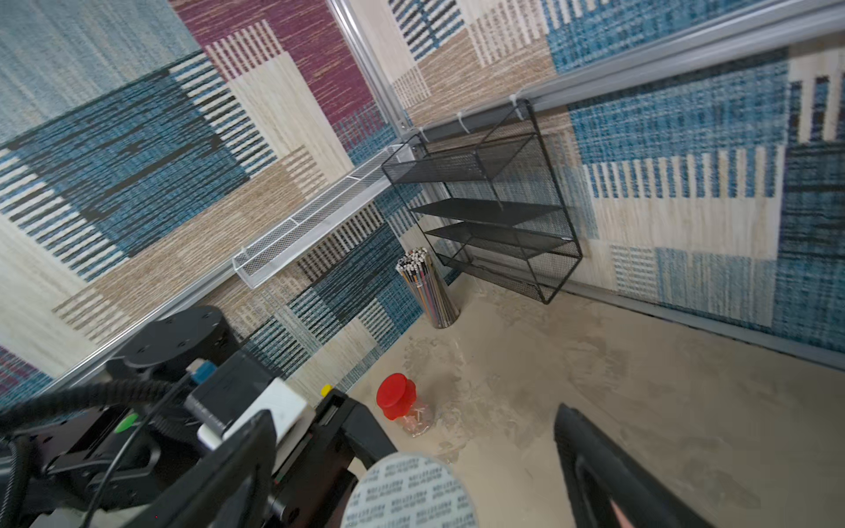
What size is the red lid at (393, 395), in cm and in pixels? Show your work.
Actual size ≈ 6.6 cm
Edges: (380, 385), (410, 407)
Apparent size = √((410 - 380)² + (407 - 385)²) = 37 px
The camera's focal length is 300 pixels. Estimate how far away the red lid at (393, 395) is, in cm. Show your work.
Distance = focal length × actual size / apparent size = 300 × 6.6 / 37 = 53.5 cm
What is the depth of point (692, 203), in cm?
40.6
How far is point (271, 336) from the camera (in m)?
0.711
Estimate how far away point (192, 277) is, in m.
0.610
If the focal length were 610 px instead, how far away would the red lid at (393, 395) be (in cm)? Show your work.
Distance = focal length × actual size / apparent size = 610 × 6.6 / 37 = 108.8 cm
